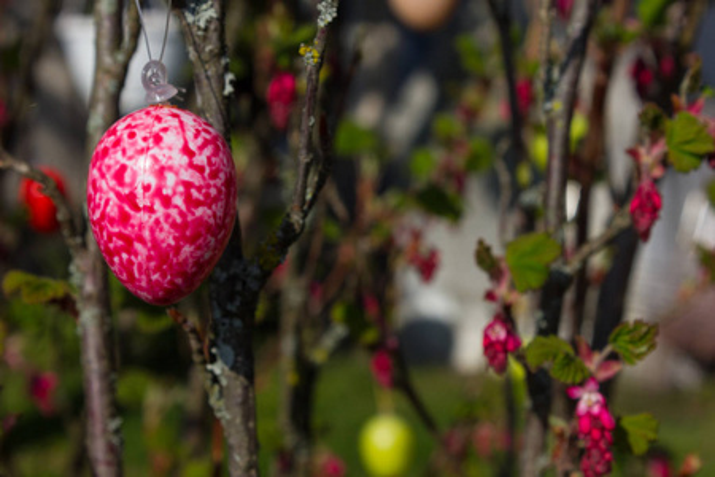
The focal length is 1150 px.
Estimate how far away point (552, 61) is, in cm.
42.5
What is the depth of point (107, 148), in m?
0.351
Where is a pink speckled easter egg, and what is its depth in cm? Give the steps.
Pixel: (161, 201)
Endpoints: (161, 304), (162, 107)
Apparent span = √((162 - 161)² + (304 - 107)²) = 197 px
Real span ≈ 6.0 cm
Distance = focal length · real span / apparent span = 1150 · 6.0 / 197 = 35.0 cm
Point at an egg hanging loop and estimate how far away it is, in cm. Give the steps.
Pixel: (156, 83)
Endpoints: (150, 61), (162, 102)
Apparent span = √((162 - 150)² + (102 - 61)²) = 43 px
Real span ≈ 1.4 cm
Distance = focal length · real span / apparent span = 1150 · 1.4 / 43 = 37.4 cm
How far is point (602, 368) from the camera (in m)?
0.388
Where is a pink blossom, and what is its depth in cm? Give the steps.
Pixel: (645, 209)
Endpoints: (642, 239), (649, 180)
Apparent span = √((649 - 642)² + (239 - 180)²) = 59 px
Real span ≈ 2.0 cm
Distance = focal length · real span / apparent span = 1150 · 2.0 / 59 = 39.0 cm
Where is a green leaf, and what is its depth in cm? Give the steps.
Pixel: (531, 259)
Endpoints: (517, 288), (544, 232)
Apparent span = √((544 - 517)² + (288 - 232)²) = 62 px
Real span ≈ 2.1 cm
Distance = focal length · real span / apparent span = 1150 · 2.1 / 62 = 39.0 cm
